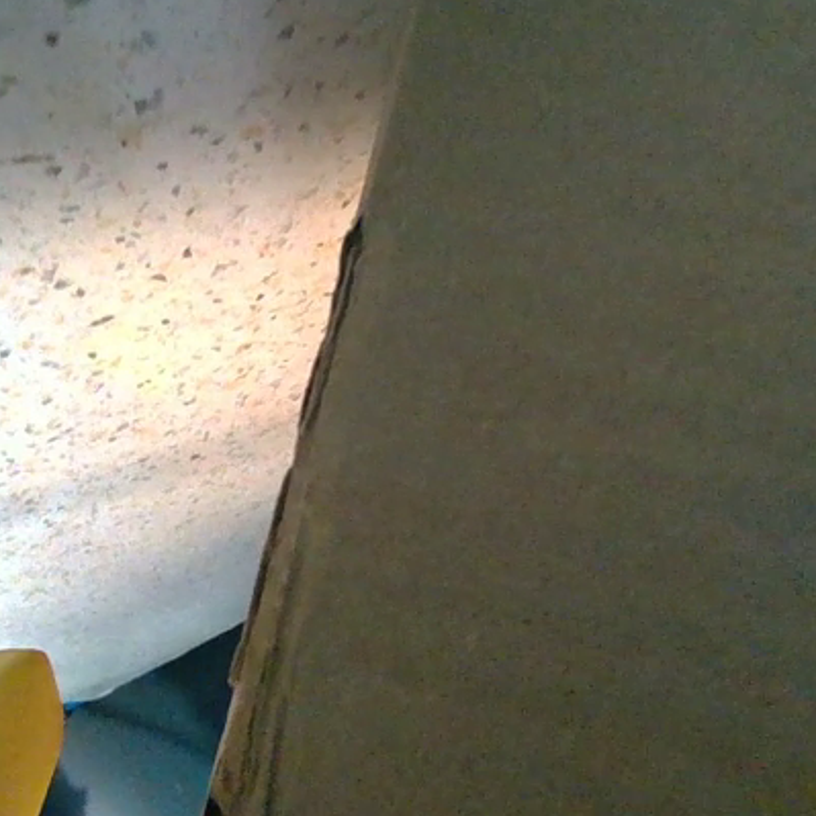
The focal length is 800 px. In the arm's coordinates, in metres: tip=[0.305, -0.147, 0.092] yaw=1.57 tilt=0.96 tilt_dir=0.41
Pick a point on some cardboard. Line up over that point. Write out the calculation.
Cardboard: pixel (565, 651)
Spot straight below the gripper: (110, 158)
Error right in the picture ≈ 0.015 m
Error up in the picture ≈ 0.032 m, after correcting for the viewing angle (in raw pixels, the point is below the landing spot)
Picture right, in the arm's axes = (cos(yaw), sin(yaw)) = (cos(1.57), sin(1.57)) = (0.001, 1.000)
Picture up, in the arm's axes = (-sin(yaw), cos(yaw)) = (-1.000, 0.001)
Move = error right · picture right + error up · picture up = 0.015 · (0.001, 1.000) + 0.032 · (-1.000, 0.001) = (-0.032, 0.015) m
Goal = tip + move = (0.305, -0.147) + (-0.032, 0.015) = (0.273, -0.132) m
Length of the move = √((-0.032)² + 0.015²) = 0.035 m
Lined up before the move (within 0.02 m)? 0.035 ≥ 0.02, so no
